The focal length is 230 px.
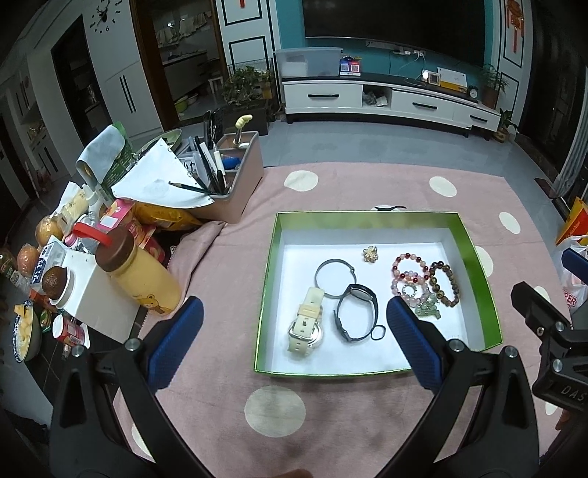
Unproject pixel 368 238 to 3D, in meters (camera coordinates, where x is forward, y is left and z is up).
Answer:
(0.330, -0.112, -0.009)

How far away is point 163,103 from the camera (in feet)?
6.147

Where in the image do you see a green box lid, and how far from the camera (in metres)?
(481, 279), 0.207 metres

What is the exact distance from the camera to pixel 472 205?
37.7cm

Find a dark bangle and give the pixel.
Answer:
(333, 274)

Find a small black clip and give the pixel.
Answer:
(390, 208)

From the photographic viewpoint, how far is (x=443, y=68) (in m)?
1.271

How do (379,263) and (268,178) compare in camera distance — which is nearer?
(379,263)

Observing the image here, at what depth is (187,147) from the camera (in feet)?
1.391

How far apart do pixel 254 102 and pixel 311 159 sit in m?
0.733

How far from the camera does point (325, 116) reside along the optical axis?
162.4 cm

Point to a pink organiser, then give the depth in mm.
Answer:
(235, 173), 377 mm

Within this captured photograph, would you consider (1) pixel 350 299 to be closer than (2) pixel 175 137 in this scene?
Yes

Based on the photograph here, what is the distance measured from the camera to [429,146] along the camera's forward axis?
1.375m

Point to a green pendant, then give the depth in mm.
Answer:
(426, 307), 256 mm

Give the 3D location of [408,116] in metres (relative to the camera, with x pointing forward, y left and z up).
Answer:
(1.478, -0.920, 0.938)

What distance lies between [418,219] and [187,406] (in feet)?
1.335

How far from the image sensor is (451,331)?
0.231 m

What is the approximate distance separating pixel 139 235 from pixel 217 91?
355.2cm

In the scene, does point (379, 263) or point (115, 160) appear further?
point (115, 160)

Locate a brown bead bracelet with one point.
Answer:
(447, 283)

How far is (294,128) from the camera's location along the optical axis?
162.2 cm

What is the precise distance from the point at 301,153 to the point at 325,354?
1.319m
